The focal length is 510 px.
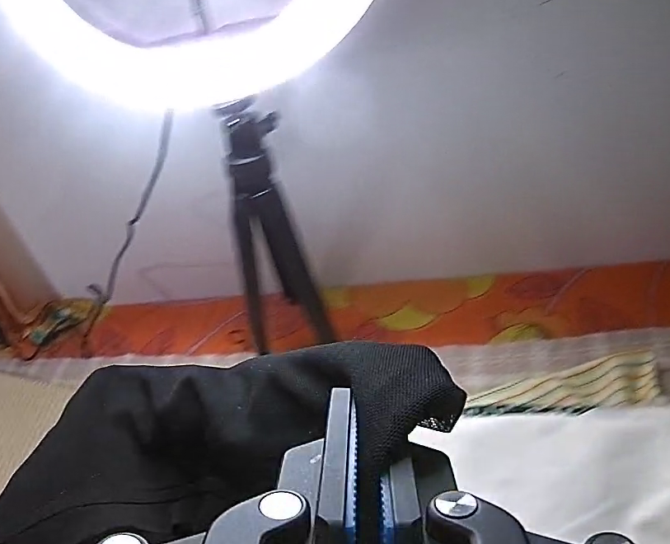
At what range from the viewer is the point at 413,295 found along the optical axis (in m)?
0.45

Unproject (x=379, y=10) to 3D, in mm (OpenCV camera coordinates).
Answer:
(28, -172, 305)

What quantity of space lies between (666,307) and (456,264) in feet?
0.62

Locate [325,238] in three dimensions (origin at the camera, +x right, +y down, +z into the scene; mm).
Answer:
(-8, -29, 443)

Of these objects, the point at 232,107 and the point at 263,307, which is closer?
the point at 232,107

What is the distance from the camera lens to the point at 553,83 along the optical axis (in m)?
0.31

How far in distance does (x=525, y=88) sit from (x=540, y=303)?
0.18m

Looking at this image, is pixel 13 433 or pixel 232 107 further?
pixel 13 433

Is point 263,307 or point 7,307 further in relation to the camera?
point 7,307

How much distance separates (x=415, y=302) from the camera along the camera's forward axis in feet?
1.45

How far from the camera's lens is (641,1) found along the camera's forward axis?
0.25 m

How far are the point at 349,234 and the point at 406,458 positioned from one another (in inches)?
13.61

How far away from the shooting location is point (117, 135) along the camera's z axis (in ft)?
1.23

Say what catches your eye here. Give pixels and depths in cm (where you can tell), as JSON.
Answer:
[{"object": "black tripod", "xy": [285, 247], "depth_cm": 35.1}, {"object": "garment", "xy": [203, 440]}, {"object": "white folded cloth", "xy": [598, 480]}]

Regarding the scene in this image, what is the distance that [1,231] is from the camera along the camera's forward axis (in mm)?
488

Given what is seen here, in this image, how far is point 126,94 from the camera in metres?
0.29

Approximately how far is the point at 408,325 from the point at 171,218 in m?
0.23

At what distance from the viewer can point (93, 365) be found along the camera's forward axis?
481mm
